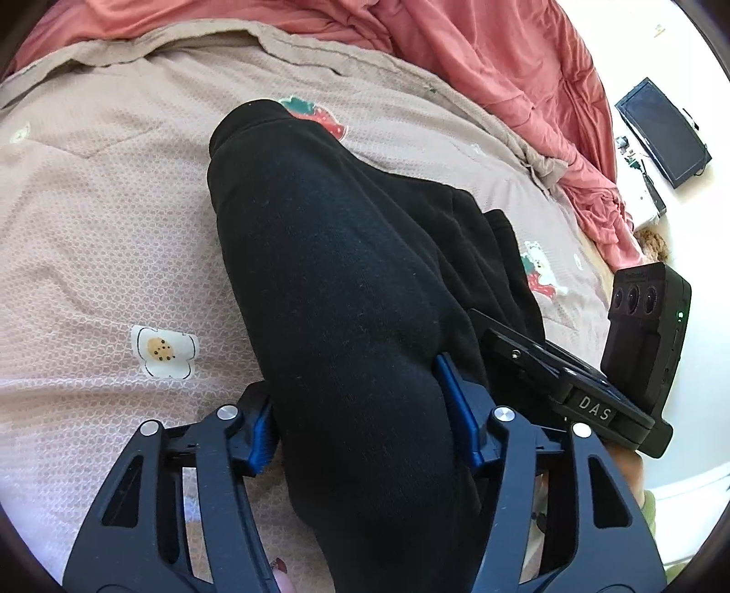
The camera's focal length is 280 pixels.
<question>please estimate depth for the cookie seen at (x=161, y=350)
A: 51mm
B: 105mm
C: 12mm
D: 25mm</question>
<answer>B</answer>
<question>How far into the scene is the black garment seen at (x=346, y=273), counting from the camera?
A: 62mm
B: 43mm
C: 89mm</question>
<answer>C</answer>
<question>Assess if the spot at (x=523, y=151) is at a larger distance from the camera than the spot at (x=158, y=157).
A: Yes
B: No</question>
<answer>A</answer>
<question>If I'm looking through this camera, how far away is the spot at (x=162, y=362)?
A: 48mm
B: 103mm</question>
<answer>B</answer>
